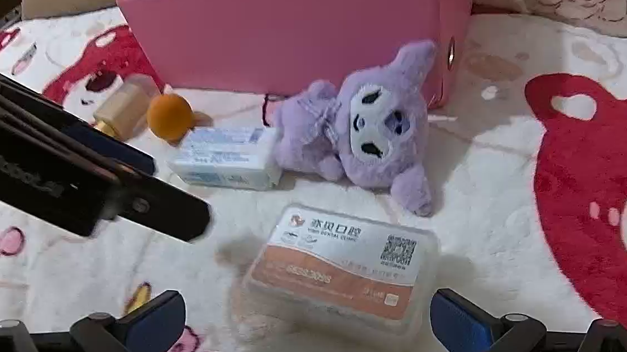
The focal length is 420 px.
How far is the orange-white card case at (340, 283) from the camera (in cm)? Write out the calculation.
True span ≈ 5.9 cm
Edges: (327, 327), (362, 217)
Apparent span = √((362 - 327)² + (327 - 217)²) = 115 px
Distance from the camera = focal length × true span / apparent span = 420 × 5.9 / 115 = 21.5 cm
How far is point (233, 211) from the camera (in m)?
0.28
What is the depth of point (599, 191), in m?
0.21
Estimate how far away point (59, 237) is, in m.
0.29
